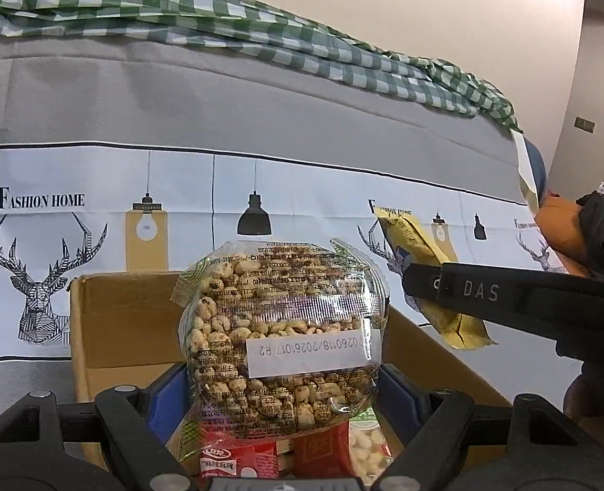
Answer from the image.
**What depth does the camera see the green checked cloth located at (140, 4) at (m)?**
0.451 m

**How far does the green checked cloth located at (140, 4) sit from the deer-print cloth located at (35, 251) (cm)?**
37.6 cm

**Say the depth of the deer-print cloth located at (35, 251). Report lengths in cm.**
42.5 cm

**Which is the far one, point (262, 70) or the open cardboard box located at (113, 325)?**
point (262, 70)

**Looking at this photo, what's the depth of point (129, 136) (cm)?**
48.3 cm

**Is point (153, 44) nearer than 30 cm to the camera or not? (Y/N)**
N

